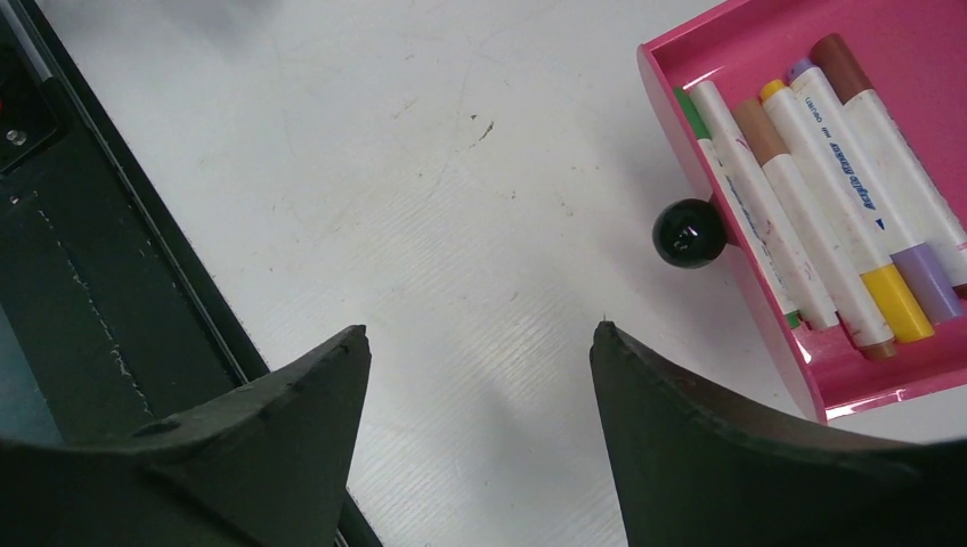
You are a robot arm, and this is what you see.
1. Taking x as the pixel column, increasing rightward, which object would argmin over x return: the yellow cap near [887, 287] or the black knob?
The black knob
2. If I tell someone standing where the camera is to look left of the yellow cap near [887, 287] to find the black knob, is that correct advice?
Yes
